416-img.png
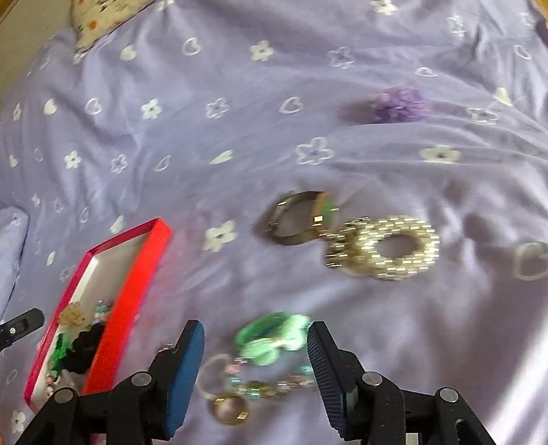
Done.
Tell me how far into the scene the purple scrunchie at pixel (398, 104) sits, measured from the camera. 28.5 centimeters
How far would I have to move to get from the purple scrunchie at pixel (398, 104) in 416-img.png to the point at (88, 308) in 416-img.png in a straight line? 49.9 centimeters
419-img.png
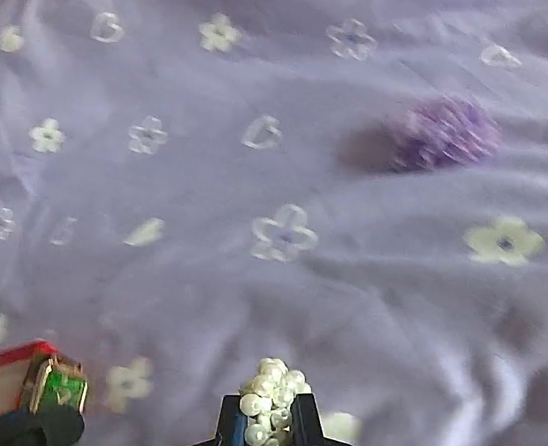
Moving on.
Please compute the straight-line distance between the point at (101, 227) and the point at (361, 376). 32.2 centimeters
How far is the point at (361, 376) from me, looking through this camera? 19.3 centimeters
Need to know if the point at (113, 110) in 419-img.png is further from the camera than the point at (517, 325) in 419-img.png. Yes
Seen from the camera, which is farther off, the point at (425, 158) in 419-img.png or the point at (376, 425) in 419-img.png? The point at (425, 158) in 419-img.png
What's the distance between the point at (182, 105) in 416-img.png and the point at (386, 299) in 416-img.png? 49.7 centimeters
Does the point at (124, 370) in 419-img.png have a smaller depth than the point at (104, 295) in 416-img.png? Yes
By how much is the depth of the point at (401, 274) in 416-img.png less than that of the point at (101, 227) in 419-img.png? 25.2 centimeters
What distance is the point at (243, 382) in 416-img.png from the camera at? 16.0 centimeters
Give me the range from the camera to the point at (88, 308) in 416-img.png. 31.9 centimeters
